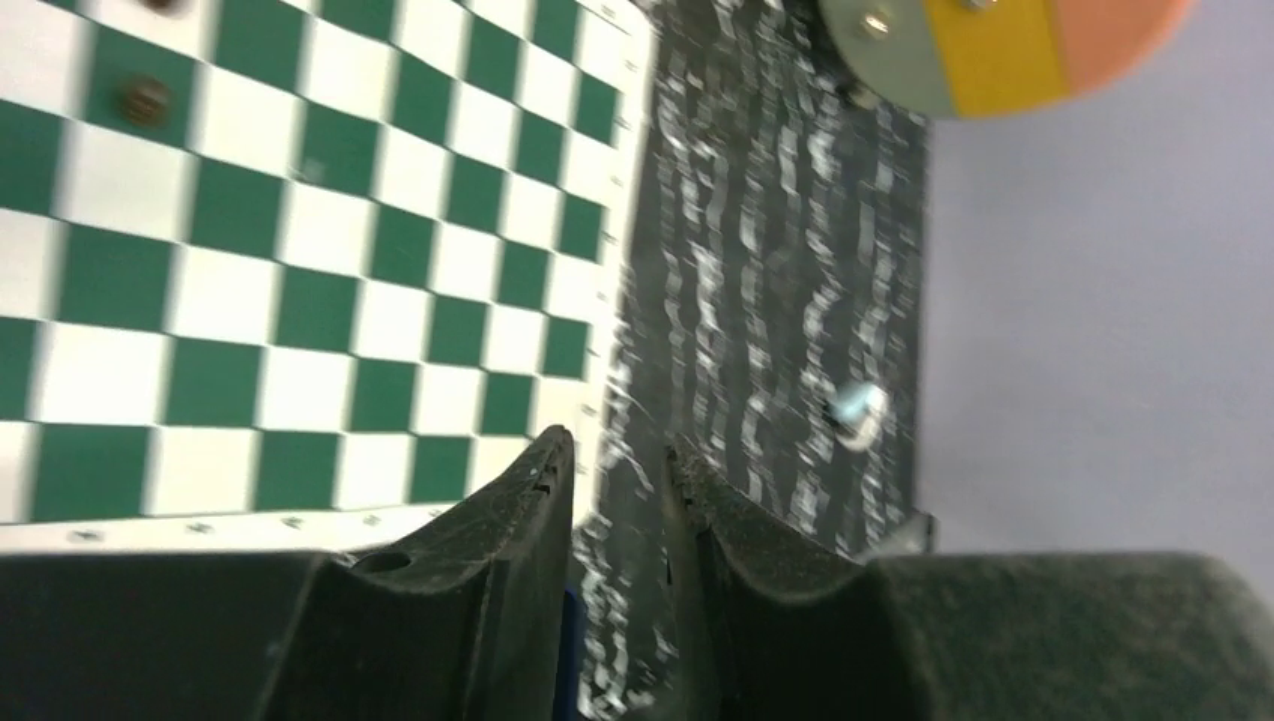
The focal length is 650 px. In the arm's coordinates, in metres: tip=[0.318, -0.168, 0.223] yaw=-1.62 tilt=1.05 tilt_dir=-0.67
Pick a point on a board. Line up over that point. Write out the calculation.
Board: pixel (316, 241)
Where the gripper would land: (296, 375)
Error right in the picture: about 0.010 m
Error up in the picture: about 0.061 m
Picture right, in the arm's axes = (cos(yaw), sin(yaw)) = (cos(-1.62), sin(-1.62)) = (-0.049, -0.999)
Picture up, in the arm's axes = (-sin(yaw), cos(yaw)) = (0.999, -0.049)
Move = error right * picture right + error up * picture up = 0.010 * (-0.049, -0.999) + 0.061 * (0.999, -0.049) = (0.060, -0.013) m
Goal = tip + move = (0.318, -0.168) + (0.060, -0.013) = (0.378, -0.181) m
Distance to move = sqrt(0.060^2 + (-0.013)^2) = 0.061 m
Lined up before the move (within 0.02 m)? 0.061 >= 0.02, so no
